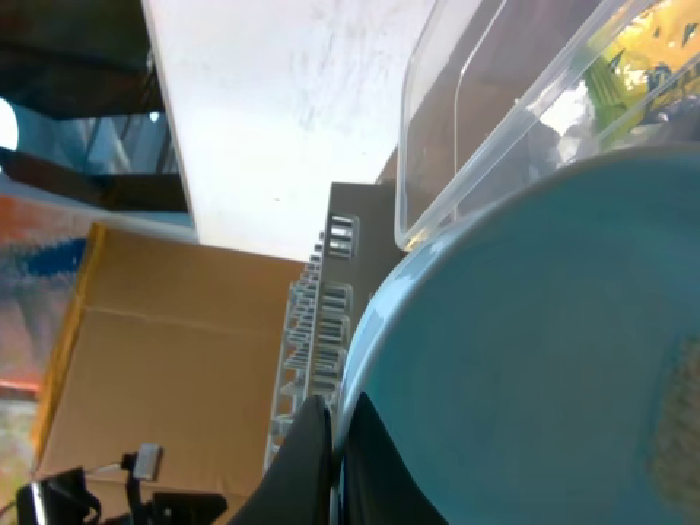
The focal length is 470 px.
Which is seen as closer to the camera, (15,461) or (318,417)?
(318,417)

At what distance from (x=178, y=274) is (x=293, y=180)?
543mm

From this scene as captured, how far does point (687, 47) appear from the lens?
0.16 metres

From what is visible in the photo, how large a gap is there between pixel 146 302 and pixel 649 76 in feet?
4.00

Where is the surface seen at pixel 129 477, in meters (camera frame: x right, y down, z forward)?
(-0.276, 0.269, 0.576)

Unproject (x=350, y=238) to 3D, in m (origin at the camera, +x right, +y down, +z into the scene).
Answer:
(0.000, -0.031, 0.609)

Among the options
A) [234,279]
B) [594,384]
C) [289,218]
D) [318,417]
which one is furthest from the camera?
[234,279]

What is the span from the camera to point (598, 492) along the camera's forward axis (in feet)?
0.44

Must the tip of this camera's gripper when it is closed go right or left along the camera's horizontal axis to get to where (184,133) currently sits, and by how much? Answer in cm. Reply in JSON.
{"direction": "left", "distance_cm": 27.2}

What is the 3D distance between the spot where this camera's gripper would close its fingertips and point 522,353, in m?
0.06

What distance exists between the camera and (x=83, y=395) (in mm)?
1104

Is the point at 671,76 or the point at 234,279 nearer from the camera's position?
the point at 671,76

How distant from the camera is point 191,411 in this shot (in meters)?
1.13

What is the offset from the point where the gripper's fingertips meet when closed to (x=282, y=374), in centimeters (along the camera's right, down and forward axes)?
(-14.0, 20.2, 90.4)

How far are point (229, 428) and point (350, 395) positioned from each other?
1153 millimetres

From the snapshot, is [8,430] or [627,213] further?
[8,430]

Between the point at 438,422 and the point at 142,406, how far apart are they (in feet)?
3.83

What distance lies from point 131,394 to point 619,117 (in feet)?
3.92

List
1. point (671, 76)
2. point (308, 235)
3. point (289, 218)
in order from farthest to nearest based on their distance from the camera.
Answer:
point (308, 235) > point (289, 218) > point (671, 76)

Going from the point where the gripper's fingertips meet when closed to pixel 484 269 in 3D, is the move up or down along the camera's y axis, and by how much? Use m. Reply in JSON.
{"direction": "up", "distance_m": 0.033}

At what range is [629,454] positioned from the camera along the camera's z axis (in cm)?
13.4

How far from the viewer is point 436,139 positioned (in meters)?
0.28

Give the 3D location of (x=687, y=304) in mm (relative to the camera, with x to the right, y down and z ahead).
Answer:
(85, 10, 123)

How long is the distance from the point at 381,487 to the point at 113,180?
1.30m

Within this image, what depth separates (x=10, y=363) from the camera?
1.10 metres

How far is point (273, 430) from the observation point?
3.196 feet

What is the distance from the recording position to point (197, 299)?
1.22 meters
